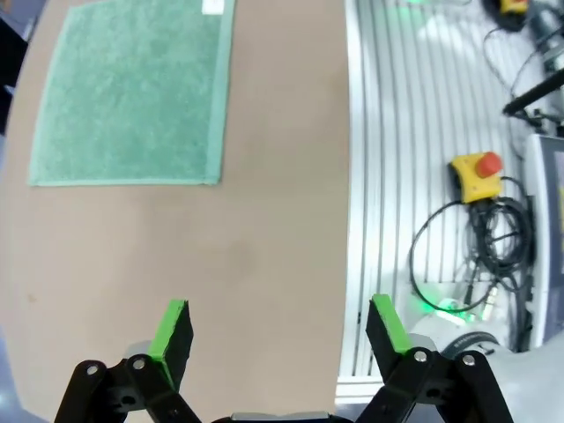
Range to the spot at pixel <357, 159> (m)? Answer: The estimated depth of the spot at pixel <357, 159> from the camera is 0.536 metres.
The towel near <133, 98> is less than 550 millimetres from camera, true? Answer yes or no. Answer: yes
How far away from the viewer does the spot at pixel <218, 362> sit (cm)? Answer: From the lens, the spot at pixel <218, 362> is about 39.3 centimetres away.
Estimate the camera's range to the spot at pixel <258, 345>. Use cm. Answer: The range from the camera to the spot at pixel <258, 345> is 39.3 centimetres.
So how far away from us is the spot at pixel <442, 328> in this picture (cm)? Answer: The estimated depth of the spot at pixel <442, 328> from the camera is 45.0 centimetres.
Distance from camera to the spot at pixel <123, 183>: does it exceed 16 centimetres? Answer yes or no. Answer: yes
